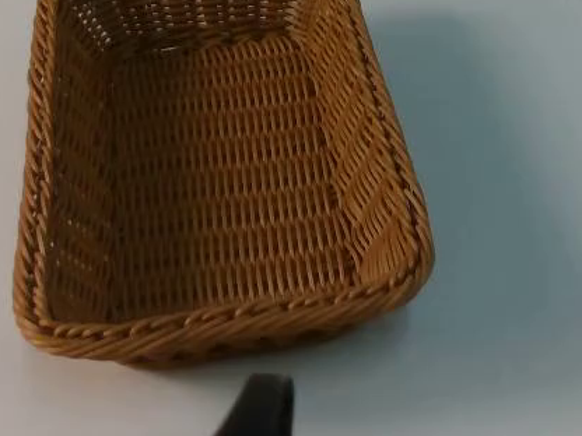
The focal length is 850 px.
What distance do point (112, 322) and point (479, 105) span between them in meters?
0.273

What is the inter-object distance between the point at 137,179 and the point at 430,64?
0.216m

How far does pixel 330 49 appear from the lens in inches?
21.47

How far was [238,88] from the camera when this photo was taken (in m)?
0.574

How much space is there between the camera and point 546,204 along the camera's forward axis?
500mm

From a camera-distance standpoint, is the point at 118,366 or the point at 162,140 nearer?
the point at 118,366

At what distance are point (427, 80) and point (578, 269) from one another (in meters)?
0.176

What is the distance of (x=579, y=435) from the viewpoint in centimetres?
40.7

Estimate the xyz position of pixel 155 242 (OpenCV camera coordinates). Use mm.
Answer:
(-77, 14, 492)

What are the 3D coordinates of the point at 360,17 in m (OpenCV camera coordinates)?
(0.042, -0.122, 0.516)

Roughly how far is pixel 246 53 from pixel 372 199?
0.611 feet

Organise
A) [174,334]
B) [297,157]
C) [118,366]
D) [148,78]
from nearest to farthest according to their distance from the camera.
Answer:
[174,334] < [118,366] < [297,157] < [148,78]

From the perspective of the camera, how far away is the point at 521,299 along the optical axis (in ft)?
1.503

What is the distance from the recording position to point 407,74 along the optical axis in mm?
582

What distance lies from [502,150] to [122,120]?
24.5 cm

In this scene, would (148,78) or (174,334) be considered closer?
(174,334)

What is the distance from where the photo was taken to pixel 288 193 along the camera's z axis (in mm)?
511

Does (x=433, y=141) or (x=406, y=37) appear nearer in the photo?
(x=433, y=141)

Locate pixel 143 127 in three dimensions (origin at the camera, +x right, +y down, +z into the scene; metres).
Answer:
(-0.095, -0.058, 0.554)

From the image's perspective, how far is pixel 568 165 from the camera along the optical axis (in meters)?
0.519

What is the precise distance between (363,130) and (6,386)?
0.763 ft

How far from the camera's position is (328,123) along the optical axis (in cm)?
54.1

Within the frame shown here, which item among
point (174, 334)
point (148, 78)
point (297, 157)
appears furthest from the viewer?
point (148, 78)
